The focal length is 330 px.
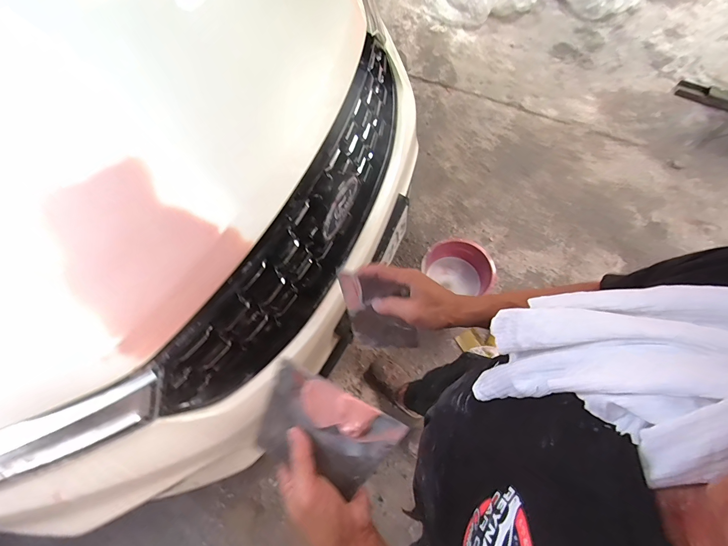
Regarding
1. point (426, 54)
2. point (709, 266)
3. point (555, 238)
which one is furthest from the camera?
point (426, 54)

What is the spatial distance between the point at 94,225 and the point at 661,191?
243.1 cm

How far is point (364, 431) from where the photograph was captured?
1.069ft

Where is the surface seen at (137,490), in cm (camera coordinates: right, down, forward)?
(-43.6, 41.9, 64.4)

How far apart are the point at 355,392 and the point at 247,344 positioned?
0.786 meters

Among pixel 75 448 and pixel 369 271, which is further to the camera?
pixel 75 448

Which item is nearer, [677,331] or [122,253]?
[677,331]

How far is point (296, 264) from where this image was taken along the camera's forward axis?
2.244 ft

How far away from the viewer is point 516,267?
1.558 m

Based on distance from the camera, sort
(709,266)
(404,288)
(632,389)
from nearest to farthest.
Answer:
(632,389) → (709,266) → (404,288)

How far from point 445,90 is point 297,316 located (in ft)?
6.183

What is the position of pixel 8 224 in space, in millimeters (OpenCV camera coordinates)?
(-740, -102, 694)

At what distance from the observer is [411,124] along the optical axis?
100.2 cm

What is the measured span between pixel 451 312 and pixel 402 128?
2.323ft

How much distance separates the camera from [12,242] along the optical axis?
69.2 cm

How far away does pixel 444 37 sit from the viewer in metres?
2.279

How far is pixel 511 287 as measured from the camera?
5.053 feet

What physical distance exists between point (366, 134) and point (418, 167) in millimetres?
1001

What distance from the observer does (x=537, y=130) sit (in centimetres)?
190.9

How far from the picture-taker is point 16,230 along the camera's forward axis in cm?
70.0

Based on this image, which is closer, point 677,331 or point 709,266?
point 677,331

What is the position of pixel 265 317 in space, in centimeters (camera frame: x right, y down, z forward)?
(-20.0, 8.9, 67.5)

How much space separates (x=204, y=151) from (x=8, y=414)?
2.020 ft
